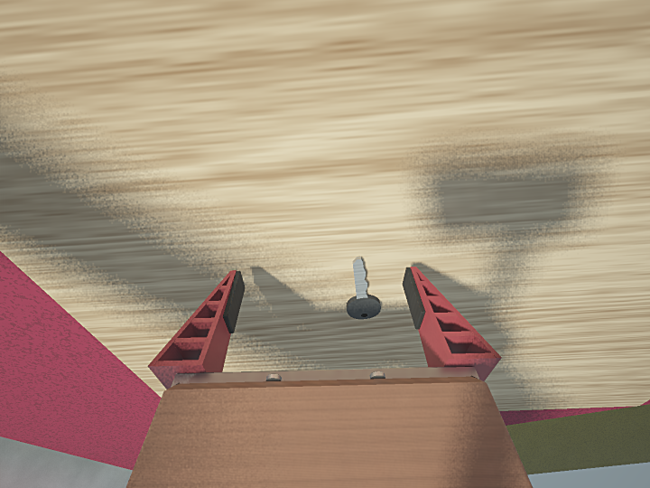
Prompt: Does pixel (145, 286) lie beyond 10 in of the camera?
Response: no

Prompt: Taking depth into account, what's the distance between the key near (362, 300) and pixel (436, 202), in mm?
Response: 70

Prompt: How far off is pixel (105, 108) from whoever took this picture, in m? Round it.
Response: 0.10

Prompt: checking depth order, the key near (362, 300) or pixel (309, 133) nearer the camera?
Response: pixel (309, 133)

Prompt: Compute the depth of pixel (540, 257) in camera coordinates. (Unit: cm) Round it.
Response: 15

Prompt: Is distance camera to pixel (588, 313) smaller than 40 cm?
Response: yes

